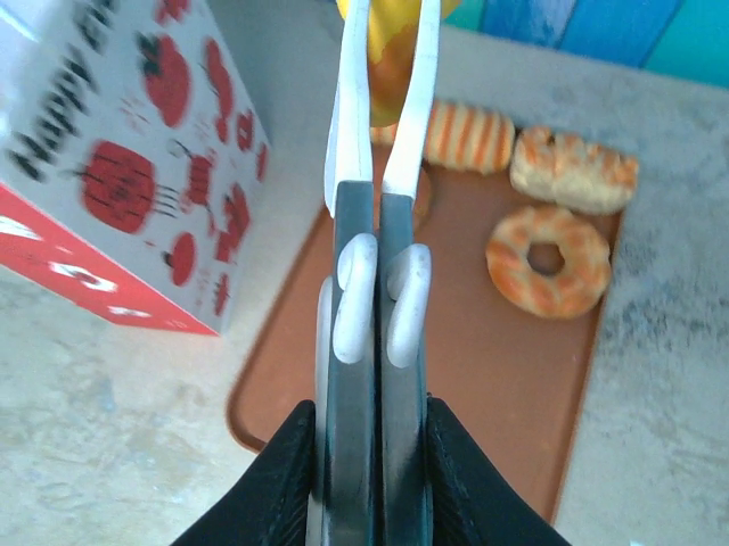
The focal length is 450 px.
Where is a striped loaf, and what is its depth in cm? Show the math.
Position in the image: (469, 137)
Opposite edges: (464, 169), (476, 108)
Size in pixels = sqrt((476 - 464)^2 + (169 - 108)^2) = 62 px
True size: about 6.0 cm
Distance from the camera = focal length * true size / size in pixels = 450 * 6.0 / 62 = 43.5 cm
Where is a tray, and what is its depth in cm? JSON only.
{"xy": [509, 370], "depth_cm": 37.4}
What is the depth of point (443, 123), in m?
0.425
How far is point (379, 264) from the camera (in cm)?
9.7
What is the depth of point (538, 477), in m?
0.343
